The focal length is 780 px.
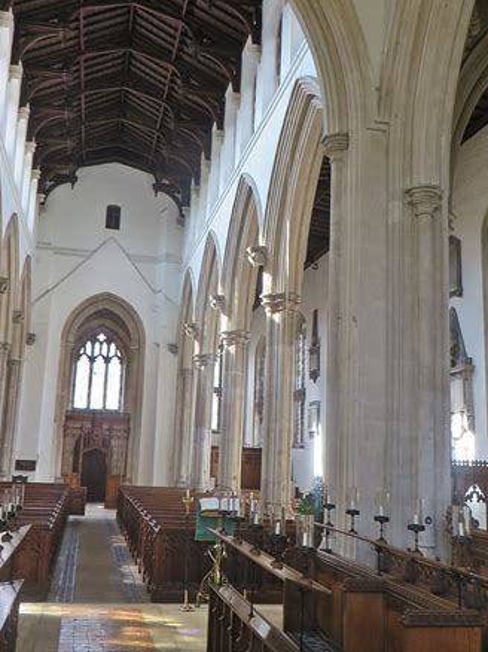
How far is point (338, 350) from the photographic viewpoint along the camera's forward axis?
6953 mm

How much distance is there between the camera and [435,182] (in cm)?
700

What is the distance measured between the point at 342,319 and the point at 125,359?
17499 millimetres

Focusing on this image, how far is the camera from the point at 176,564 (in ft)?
27.0

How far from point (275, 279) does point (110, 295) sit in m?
10.6

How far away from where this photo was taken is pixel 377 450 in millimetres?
6612

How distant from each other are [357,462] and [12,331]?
14.1 m

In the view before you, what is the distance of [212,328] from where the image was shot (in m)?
18.6

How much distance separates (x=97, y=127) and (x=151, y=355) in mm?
6323

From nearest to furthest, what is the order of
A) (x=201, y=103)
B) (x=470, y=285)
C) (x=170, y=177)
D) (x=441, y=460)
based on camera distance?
(x=441, y=460) → (x=470, y=285) → (x=201, y=103) → (x=170, y=177)

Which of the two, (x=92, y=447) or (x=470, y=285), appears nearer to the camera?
(x=470, y=285)

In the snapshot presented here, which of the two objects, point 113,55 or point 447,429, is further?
point 113,55

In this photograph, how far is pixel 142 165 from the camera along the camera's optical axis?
22222 mm

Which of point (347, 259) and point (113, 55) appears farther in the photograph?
point (113, 55)

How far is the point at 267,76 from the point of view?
12955 mm

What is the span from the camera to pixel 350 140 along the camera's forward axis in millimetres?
7240

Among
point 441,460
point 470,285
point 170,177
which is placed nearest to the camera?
point 441,460

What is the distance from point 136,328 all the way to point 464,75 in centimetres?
1422

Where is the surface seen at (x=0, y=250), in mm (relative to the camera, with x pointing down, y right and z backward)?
(-1393, -4513, -14222)

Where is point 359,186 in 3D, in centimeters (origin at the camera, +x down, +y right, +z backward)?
(-126, 104, -705)

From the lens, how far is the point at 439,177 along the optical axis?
7.04m

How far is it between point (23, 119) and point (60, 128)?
3297 mm

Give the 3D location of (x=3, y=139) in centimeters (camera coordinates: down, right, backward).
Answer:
(-327, -421, -1338)
